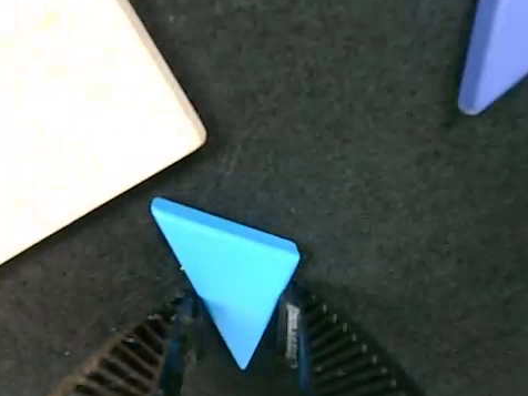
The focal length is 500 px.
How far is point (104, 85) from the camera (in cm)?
10.1
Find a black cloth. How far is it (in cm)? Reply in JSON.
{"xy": [389, 175], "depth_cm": 11.5}
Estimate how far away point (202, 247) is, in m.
0.116
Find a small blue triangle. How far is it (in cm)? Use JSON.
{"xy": [227, 266], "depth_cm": 11.7}
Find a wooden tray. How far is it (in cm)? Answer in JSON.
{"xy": [80, 121], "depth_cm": 10.5}
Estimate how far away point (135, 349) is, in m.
0.105
